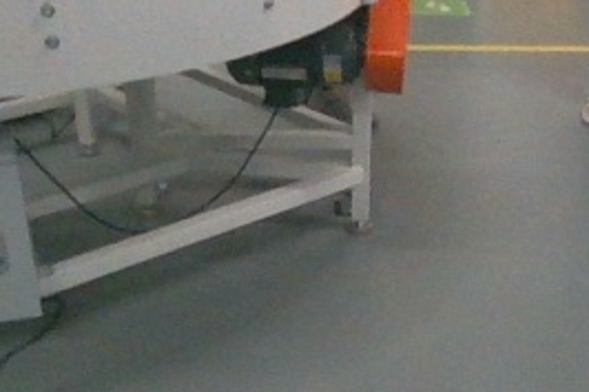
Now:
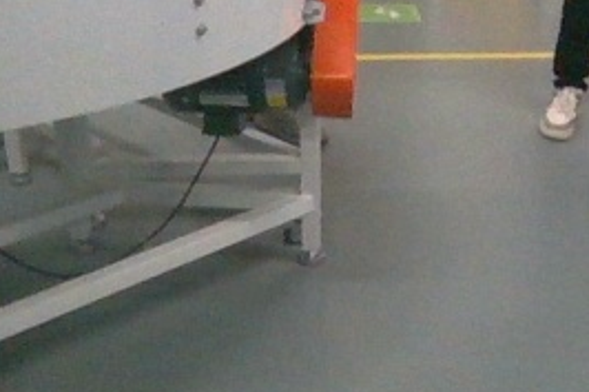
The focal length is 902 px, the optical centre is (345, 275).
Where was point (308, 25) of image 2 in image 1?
[364, 5]
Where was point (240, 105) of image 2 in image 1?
[298, 78]
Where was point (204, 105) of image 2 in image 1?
[265, 78]
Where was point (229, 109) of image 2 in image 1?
[288, 82]
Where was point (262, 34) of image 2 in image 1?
[322, 10]
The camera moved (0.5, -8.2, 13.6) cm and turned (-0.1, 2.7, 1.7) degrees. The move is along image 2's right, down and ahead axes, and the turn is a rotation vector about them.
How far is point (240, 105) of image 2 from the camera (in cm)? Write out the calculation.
In image 1: (298, 78)
Lens distortion: small
Corrected for the turn = (298, 78) rotated by (0.1, -2.7, -1.7) degrees = (249, 78)
Shift in y = 78 - 105 = -27 px
Pixels from centre = 78 - 275 = -197 px
Depth = (focal length × move down - pixels from centre × move ahead) / shift = (902 × (-8.2) - (-197) × 13.6) / (-27) = (-7396.4 - (-2679.2)) / (-27) = -4717.2 / (-27) = 174.7 cm
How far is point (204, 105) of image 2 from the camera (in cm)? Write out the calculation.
In image 1: (265, 78)
Lens distortion: small
Corrected for the turn = (265, 78) rotated by (0.1, -2.7, -1.7) degrees = (216, 78)
Shift in y = 78 - 105 = -27 px
Pixels from centre = 78 - 275 = -197 px
Depth = (focal length × move down - pixels from centre × move ahead) / shift = (902 × (-8.2) - (-197) × 13.6) / (-27) = (-7396.4 - (-2679.2)) / (-27) = -4717.2 / (-27) = 174.7 cm
